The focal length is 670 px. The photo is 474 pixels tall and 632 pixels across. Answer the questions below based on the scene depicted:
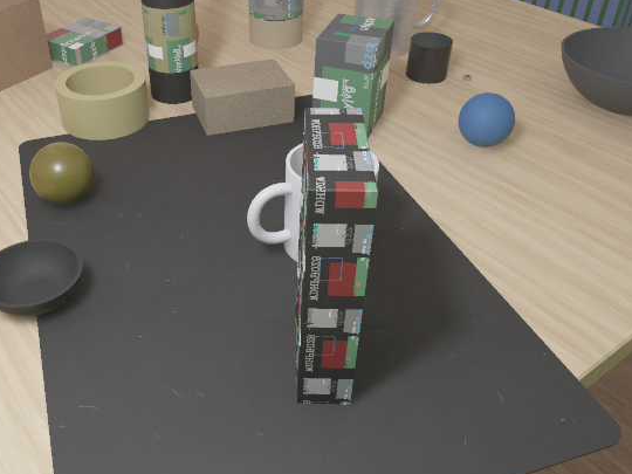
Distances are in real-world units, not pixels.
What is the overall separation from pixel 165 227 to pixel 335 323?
250mm

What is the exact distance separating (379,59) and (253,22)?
0.293m

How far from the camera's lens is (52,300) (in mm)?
484

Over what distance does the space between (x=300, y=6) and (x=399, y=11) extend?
0.134 metres

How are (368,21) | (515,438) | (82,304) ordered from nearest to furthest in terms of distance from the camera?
1. (515,438)
2. (82,304)
3. (368,21)

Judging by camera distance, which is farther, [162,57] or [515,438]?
[162,57]

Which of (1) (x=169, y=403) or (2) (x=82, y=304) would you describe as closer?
(1) (x=169, y=403)

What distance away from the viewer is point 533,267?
590 mm

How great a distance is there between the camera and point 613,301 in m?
0.562

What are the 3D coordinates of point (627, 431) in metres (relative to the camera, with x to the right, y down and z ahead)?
(0.649, 0.407, 1.490)

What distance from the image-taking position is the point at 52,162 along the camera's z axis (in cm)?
58.3

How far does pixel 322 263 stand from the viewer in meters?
0.382

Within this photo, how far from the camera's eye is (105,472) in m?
0.407

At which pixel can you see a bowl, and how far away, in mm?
(31, 276), 535 mm

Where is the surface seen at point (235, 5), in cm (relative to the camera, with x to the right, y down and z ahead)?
(-12.9, -37.0, 106.6)

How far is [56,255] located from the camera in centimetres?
53.9

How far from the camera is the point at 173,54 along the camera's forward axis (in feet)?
2.484

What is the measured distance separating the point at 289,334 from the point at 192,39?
0.413 meters
